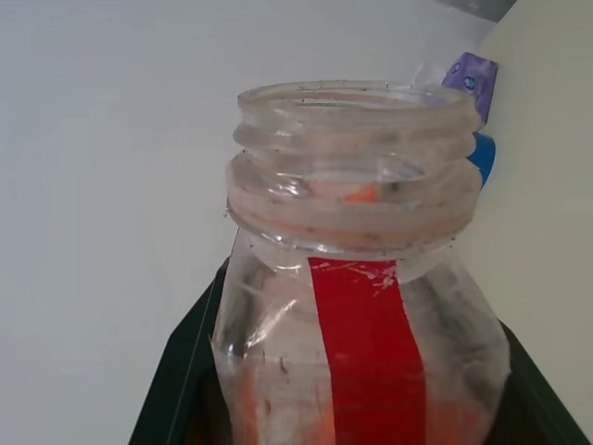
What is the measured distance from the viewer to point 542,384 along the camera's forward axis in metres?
0.07

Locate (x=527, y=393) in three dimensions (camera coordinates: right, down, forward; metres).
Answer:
(0.042, 0.031, 0.066)

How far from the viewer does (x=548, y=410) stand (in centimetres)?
6.3

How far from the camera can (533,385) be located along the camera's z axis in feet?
0.22

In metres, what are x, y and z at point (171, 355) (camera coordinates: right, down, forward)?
(-0.023, 0.024, 0.067)

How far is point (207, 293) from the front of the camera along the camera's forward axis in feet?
0.25

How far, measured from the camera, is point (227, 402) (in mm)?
65

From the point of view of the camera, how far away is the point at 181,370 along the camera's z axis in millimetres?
63

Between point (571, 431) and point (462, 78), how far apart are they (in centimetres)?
59.9

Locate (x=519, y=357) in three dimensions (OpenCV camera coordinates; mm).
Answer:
(45, 27, 73)

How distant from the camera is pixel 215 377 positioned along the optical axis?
63 mm

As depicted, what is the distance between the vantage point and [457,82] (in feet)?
1.82

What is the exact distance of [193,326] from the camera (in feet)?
0.23
